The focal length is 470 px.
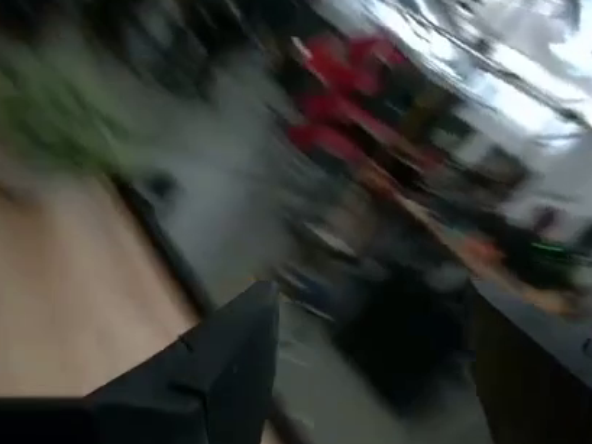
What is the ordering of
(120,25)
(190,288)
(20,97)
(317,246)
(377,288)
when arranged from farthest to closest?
1. (120,25)
2. (317,246)
3. (377,288)
4. (190,288)
5. (20,97)

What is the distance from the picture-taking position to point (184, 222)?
102.93 inches

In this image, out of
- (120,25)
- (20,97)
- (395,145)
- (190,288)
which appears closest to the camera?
(20,97)

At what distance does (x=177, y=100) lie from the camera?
4.181 metres

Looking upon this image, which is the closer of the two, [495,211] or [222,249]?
[222,249]

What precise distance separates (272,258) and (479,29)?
257.6 centimetres

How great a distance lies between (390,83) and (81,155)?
339.5cm

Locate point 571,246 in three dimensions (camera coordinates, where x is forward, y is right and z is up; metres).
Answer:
(3.218, 1.941, -0.173)

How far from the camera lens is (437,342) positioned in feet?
7.677

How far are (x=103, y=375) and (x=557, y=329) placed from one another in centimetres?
39.9

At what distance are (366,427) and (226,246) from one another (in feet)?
3.968

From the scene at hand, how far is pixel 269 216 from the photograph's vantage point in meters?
3.503

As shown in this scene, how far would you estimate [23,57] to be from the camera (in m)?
0.487

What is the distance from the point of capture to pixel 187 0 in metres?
4.323

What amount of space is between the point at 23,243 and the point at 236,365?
0.467m

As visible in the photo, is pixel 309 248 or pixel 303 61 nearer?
pixel 309 248

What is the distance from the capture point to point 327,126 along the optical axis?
148.06 inches

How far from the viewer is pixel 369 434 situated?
83.17 inches

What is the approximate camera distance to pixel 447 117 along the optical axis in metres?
3.345

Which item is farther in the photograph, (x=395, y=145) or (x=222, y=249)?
(x=395, y=145)

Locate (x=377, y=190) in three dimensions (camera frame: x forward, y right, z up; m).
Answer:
(3.117, 0.543, 0.213)

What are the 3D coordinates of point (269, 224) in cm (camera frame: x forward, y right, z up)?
(338.4, -18.0, -1.9)

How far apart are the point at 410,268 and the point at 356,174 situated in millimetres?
1074
